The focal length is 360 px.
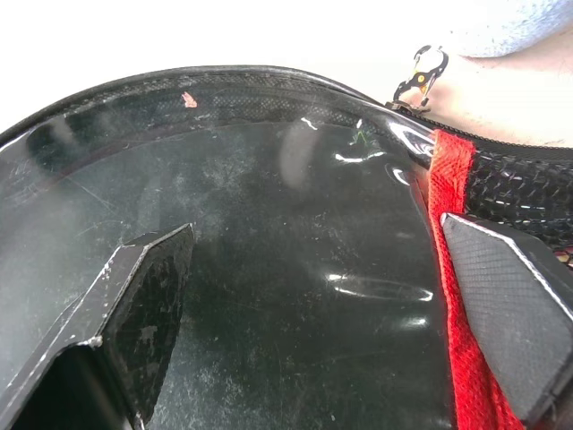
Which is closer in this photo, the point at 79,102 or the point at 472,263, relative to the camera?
the point at 472,263

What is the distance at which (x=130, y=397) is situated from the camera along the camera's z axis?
0.205 ft

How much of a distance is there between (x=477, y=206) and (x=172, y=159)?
94 millimetres

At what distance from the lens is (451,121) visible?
12.2 cm

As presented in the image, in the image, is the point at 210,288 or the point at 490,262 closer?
the point at 490,262

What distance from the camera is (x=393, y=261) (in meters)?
0.098

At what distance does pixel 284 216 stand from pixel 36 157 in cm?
8.6

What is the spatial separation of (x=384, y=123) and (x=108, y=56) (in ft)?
0.368

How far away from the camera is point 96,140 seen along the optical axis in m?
0.123

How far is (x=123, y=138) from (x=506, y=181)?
0.121 metres

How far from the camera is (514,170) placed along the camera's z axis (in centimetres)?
9.1

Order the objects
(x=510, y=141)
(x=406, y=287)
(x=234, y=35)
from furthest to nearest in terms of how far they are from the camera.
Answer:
1. (x=234, y=35)
2. (x=510, y=141)
3. (x=406, y=287)

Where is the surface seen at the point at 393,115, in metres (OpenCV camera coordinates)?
(0.030, -0.030, 0.102)

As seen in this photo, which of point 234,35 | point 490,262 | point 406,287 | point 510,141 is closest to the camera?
point 490,262

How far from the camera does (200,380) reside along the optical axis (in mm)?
89

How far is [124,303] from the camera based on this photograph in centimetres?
6.1

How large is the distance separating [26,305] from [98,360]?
0.068 m

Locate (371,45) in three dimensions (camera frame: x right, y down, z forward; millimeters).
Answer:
(33, -68, 139)

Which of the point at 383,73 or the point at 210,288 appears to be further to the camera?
the point at 383,73

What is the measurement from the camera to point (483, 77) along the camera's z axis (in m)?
0.128

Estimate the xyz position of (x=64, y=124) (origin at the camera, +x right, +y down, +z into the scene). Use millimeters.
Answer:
(-74, -31, 117)

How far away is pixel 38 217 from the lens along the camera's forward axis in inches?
4.54

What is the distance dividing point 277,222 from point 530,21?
0.129 meters
